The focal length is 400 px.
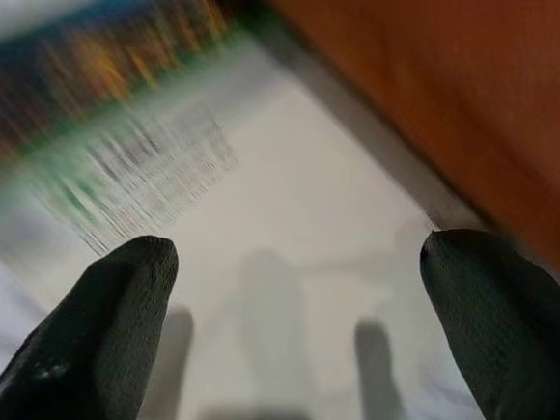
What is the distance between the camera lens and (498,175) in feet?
0.452

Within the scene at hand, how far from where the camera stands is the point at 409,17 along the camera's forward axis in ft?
0.439

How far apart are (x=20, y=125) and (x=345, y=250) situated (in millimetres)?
142

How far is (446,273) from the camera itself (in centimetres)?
8.8

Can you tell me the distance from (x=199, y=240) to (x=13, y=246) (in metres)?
0.065

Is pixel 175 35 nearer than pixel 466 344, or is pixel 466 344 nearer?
pixel 466 344

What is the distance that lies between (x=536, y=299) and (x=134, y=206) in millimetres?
133

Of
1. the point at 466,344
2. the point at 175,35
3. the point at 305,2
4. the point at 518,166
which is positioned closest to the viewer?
the point at 466,344

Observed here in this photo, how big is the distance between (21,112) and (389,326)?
0.569 feet

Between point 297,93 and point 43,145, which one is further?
point 297,93

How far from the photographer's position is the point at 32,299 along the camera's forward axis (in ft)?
0.419

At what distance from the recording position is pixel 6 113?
0.505 ft

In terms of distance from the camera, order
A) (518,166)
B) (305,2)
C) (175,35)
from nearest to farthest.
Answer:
(518,166) < (305,2) < (175,35)

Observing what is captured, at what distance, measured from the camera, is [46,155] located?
0.151 meters

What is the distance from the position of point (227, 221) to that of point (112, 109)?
71 millimetres

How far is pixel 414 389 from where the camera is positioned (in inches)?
6.04

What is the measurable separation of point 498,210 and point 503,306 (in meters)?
0.092

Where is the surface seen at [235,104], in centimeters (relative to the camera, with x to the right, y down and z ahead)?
(-2.2, -5.0, 18.7)

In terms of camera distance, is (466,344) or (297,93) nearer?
(466,344)

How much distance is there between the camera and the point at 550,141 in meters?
0.121

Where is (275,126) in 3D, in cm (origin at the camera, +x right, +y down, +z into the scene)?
(-0.2, -4.0, 18.7)

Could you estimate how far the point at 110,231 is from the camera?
0.145m

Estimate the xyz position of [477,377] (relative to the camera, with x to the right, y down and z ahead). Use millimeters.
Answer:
(38, 33, 75)
